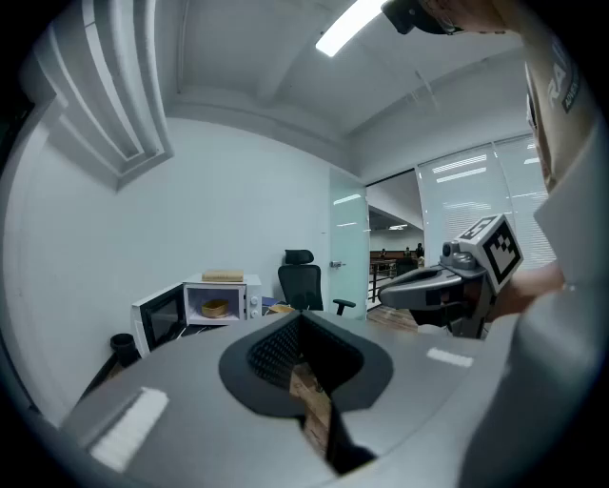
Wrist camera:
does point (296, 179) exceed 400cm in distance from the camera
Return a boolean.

false

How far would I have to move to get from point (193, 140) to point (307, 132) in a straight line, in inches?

64.4in

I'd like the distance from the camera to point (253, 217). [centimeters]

139.7cm

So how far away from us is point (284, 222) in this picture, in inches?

62.0in

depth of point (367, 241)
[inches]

91.3in

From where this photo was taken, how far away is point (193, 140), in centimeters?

106.2cm

